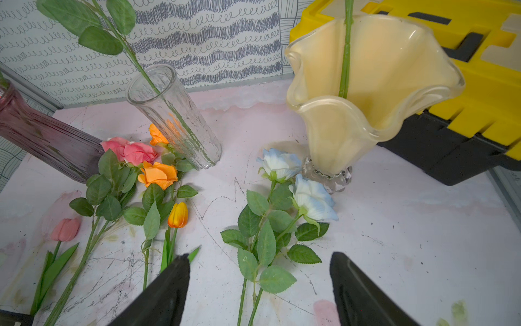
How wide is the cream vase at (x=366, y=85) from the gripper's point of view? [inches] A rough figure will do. about 5 inches
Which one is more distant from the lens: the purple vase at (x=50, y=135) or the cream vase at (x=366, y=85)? the purple vase
